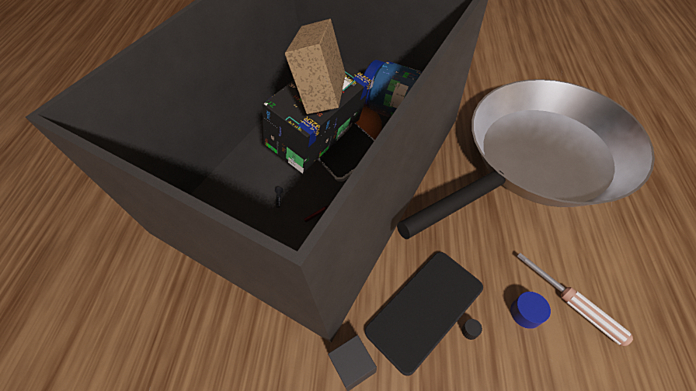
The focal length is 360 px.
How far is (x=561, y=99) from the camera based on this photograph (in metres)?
0.58

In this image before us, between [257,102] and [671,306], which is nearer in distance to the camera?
[671,306]

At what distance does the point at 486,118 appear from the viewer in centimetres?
57.0

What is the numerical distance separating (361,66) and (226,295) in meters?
0.41

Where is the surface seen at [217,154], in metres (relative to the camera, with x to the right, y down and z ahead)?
(-0.201, -0.063, 0.554)

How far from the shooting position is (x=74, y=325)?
436 mm

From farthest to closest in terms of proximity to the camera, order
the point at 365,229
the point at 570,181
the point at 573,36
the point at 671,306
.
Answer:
1. the point at 573,36
2. the point at 570,181
3. the point at 671,306
4. the point at 365,229

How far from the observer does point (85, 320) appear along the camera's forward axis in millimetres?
439

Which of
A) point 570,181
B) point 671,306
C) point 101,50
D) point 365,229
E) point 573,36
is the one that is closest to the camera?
point 365,229

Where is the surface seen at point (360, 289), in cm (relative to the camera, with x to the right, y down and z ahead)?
(1.6, 11.6, 44.1)

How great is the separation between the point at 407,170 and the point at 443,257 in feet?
0.42

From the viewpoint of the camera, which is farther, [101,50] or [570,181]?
[101,50]

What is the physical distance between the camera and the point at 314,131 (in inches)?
15.73

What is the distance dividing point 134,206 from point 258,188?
6.95 inches

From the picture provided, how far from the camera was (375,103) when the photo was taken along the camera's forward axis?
0.50m

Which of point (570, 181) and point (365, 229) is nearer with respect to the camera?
point (365, 229)

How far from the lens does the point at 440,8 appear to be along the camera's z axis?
1.512ft

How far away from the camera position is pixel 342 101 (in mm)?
427

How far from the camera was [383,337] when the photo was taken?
0.40 m

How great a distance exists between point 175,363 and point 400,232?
0.969ft

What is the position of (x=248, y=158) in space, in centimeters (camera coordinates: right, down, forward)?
(-15.8, -5.8, 56.9)

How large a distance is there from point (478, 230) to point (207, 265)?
357 millimetres

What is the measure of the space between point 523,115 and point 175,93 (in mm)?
524
